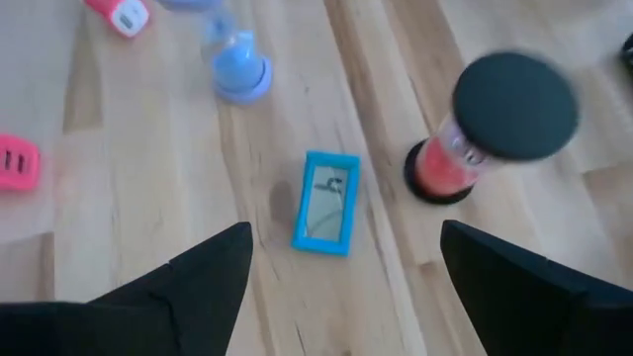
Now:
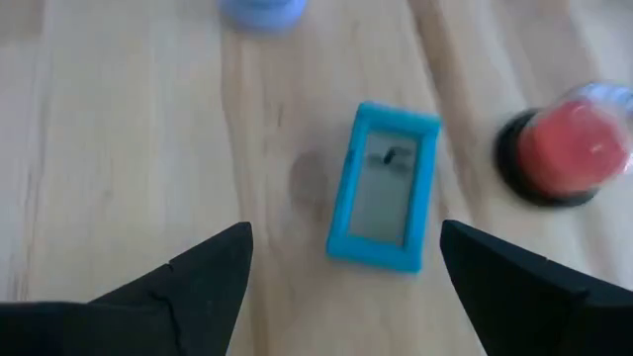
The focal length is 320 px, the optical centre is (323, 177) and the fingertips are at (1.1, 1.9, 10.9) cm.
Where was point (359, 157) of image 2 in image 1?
[309, 186]
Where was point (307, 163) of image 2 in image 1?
[279, 189]
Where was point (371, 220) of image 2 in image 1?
[319, 226]
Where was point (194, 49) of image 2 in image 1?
[199, 118]
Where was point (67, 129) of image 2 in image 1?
[129, 184]
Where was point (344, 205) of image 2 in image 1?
[302, 217]
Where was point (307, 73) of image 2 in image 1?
[276, 127]
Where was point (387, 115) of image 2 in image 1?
[325, 158]
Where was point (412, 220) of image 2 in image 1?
[344, 223]
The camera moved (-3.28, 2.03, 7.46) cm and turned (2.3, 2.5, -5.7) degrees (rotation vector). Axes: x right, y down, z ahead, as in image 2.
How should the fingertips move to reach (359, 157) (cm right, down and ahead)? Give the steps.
Same point in image 1: (309, 186)
Lens distortion: small
Corrected for the turn = (309, 186) rotated by (-2.3, -2.5, 5.7) degrees = (293, 197)
Shift in x = 293 - 359 = -66 px
Pixels from centre = 293 - 323 = -30 px
Depth = (focal length * move right - pixels from centre * move ahead) / shift = (320 * (-3.28) - (-30) * 7.46) / (-66) = (-1049.6 - (-223.8)) / (-66) = -825.8 / (-66) = 12.5 cm
Right of the camera = (x - centre x) * depth / focal length = (359 - 323) * 12.5 / 320 = 1.4 cm
Down from the camera = (y - centre y) * depth / focal length = (157 - 177) * 12.5 / 320 = -0.8 cm
From the fingertips = (right, down, depth) - fingertips = (1.4, -0.8, 12.5) - (1.1, 1.9, 10.9) = (0.3, -2.7, 1.6) cm
Between the fingers? no
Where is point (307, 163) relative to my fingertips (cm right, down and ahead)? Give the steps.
Same point in image 1: (279, 189)
Lens distortion: small
Corrected for the turn = (279, 189) rotated by (-2.3, -2.5, 5.7) degrees = (263, 197)
Shift in x = 263 - 307 = -44 px
Pixels from centre = 263 - 323 = -60 px
Depth = (focal length * move right - pixels from centre * move ahead) / shift = (320 * (-3.28) - (-60) * 7.46) / (-44) = (-1049.6 - (-447.6)) / (-44) = -602 / (-44) = 13.7 cm
Right of the camera = (x - centre x) * depth / focal length = (307 - 323) * 13.7 / 320 = -0.7 cm
Down from the camera = (y - centre y) * depth / focal length = (163 - 177) * 13.7 / 320 = -0.6 cm
From the fingertips = (right, down, depth) - fingertips = (-0.7, -0.6, 13.7) - (1.1, 1.9, 10.9) = (-1.8, -2.5, 2.8) cm
Between the fingers? no
